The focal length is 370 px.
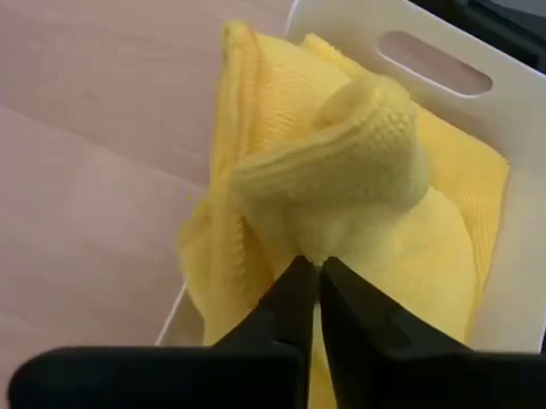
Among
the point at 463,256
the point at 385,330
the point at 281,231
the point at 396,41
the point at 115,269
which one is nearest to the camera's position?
the point at 385,330

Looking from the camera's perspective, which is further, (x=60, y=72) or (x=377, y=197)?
(x=60, y=72)

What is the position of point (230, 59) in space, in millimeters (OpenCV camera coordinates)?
(-14, -46, 119)

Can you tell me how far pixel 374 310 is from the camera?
0.071 m

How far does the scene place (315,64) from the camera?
0.432 feet

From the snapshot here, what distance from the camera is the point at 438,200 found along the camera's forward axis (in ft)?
0.519

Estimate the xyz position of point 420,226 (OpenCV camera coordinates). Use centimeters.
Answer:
(6.0, 0.9, 14.9)

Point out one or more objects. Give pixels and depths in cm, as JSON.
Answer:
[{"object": "yellow towel", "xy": [373, 216], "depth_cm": 12.2}]

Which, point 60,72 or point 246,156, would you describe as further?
point 60,72

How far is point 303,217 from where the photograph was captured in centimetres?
11.3

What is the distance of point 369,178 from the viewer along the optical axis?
0.354ft

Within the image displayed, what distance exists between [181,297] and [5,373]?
0.086 meters

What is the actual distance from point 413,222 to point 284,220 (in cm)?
6.3

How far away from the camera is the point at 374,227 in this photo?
0.127 metres

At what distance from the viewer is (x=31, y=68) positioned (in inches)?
7.61

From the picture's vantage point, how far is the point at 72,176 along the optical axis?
0.625ft

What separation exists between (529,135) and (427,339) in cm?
17.1

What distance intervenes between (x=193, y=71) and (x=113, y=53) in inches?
1.70
